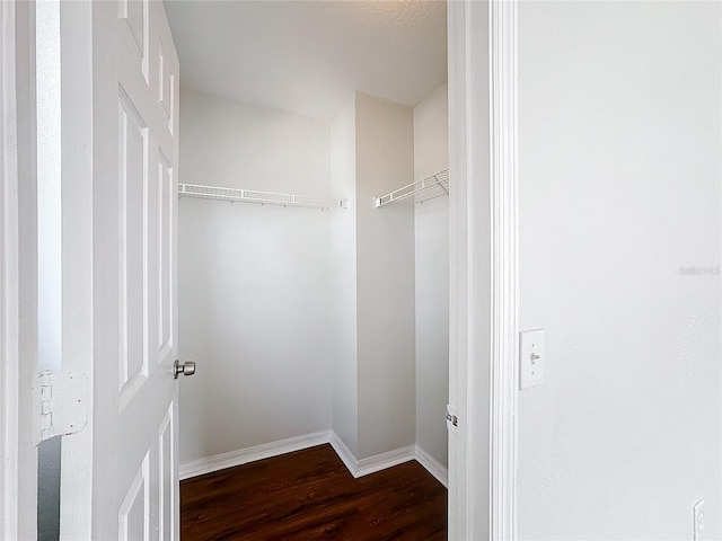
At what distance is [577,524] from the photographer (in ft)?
2.56

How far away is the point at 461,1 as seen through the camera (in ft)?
2.35

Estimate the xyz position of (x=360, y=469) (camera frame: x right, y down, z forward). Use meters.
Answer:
(0.00, 1.25, 2.05)

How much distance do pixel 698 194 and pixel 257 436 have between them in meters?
2.54

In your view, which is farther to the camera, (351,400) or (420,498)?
(351,400)

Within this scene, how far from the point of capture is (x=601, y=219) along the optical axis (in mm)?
797

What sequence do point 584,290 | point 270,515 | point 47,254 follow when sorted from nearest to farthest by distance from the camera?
point 47,254
point 584,290
point 270,515

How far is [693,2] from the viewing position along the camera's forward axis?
971 millimetres

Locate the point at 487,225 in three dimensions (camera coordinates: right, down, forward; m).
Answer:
(0.25, -0.09, 0.65)

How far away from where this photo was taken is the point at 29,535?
1.28ft

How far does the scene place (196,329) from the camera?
6.75 feet

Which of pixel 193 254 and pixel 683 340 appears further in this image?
pixel 193 254

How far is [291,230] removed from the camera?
2.30 metres

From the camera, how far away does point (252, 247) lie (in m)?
2.20

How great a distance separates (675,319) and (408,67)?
5.64 feet

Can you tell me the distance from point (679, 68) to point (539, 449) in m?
1.15

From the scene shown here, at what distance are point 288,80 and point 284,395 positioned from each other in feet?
6.78

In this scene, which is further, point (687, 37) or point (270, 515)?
point (270, 515)

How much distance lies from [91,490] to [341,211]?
1.95m

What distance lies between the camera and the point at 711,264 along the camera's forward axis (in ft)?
3.46

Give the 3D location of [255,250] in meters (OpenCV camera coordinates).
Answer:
(-0.72, -0.13, 2.21)

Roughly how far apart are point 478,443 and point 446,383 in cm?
139

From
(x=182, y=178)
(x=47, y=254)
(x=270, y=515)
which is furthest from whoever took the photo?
(x=182, y=178)
